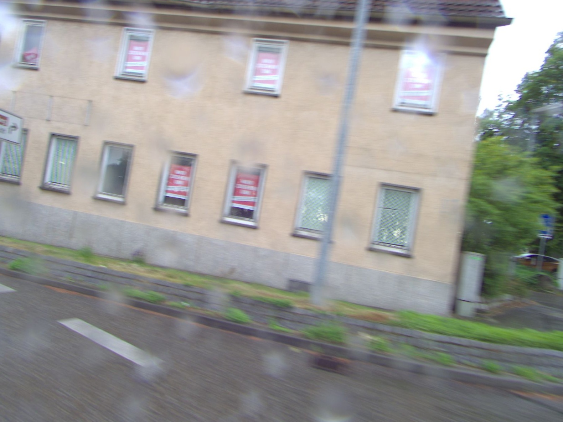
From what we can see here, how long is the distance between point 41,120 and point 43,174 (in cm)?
144

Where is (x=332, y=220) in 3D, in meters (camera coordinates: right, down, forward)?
(0.81, 0.15, 5.59)

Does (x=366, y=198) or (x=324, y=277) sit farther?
(x=366, y=198)

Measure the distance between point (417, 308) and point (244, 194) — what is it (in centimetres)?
474

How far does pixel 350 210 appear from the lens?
8318 millimetres

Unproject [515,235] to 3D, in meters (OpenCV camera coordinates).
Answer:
(6.30, 0.64, 9.83)

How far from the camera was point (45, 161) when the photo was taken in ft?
31.1

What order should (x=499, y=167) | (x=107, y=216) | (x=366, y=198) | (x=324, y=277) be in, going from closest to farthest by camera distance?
(x=324, y=277)
(x=366, y=198)
(x=107, y=216)
(x=499, y=167)

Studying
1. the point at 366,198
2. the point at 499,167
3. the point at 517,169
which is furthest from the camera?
the point at 499,167

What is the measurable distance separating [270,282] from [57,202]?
6265 millimetres

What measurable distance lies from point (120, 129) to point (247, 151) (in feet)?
11.6

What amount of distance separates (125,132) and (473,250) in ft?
33.0

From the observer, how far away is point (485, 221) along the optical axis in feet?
30.2

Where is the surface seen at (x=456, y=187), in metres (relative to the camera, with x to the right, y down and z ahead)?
(3.87, -0.50, 8.04)

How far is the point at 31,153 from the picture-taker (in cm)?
950

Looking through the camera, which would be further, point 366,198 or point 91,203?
point 91,203

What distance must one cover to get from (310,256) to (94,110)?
6888mm

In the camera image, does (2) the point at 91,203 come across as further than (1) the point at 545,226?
No

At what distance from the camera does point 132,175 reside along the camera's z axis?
9106mm

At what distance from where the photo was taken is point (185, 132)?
8.97 metres

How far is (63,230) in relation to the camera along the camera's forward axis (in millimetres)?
9220

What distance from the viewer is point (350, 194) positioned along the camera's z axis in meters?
8.35

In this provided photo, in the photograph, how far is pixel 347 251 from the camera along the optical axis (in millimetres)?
8247
